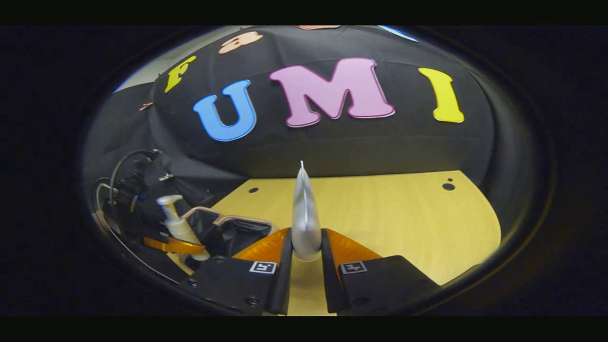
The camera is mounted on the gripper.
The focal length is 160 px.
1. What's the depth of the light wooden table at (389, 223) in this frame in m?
0.336
